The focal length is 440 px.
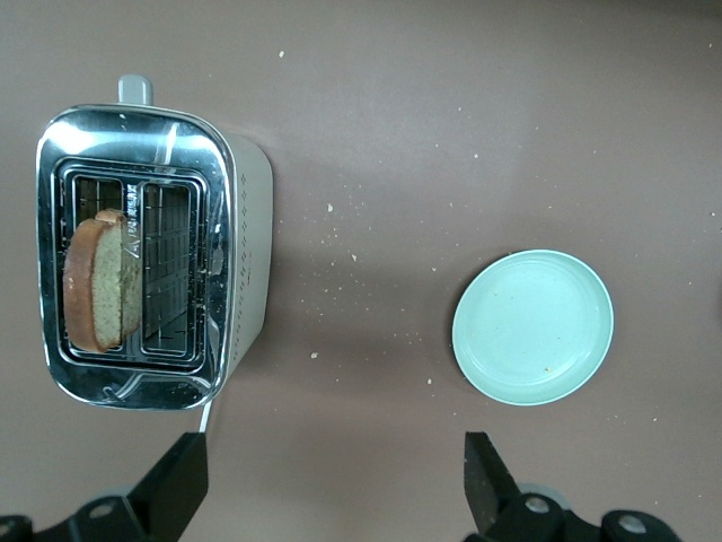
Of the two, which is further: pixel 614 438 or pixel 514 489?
pixel 614 438

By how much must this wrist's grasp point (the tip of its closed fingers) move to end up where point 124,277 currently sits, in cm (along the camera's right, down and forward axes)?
(-17.6, -6.1, 17.2)

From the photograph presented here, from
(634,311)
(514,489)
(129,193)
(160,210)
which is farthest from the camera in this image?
(634,311)

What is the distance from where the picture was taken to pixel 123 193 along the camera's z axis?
332mm

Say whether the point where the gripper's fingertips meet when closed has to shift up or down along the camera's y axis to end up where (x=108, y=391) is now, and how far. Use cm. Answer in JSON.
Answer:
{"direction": "down", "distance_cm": 3.4}

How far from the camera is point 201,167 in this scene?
1.080ft

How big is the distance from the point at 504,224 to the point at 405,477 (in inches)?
14.21

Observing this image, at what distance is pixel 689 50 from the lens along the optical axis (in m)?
0.492

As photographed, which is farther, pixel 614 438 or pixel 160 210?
pixel 614 438

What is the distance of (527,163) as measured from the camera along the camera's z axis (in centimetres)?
51.4

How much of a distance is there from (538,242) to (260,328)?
1.155 feet

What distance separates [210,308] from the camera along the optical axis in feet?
1.156

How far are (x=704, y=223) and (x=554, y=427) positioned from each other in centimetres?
31.8

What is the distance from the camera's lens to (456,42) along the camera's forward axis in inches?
19.11

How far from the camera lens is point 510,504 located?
107 millimetres

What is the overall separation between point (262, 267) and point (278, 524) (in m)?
0.381

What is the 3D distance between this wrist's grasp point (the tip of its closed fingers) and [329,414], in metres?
0.426

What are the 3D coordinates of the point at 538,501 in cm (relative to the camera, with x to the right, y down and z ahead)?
(4.2, 5.4, 10.4)

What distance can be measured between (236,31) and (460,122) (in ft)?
0.885

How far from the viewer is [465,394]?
0.570 metres

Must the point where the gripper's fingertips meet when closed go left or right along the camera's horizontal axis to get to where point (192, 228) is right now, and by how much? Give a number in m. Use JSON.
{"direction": "left", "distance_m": 0.124}

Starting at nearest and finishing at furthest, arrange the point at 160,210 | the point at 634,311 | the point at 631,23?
the point at 160,210
the point at 631,23
the point at 634,311

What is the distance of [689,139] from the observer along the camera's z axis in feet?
1.679

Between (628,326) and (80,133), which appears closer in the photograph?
(80,133)

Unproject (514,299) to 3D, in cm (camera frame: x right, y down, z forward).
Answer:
(18.5, 3.0, 53.9)

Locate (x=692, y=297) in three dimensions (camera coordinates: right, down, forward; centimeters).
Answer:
(41.6, 2.8, 55.1)

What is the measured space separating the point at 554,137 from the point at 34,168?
1.989ft
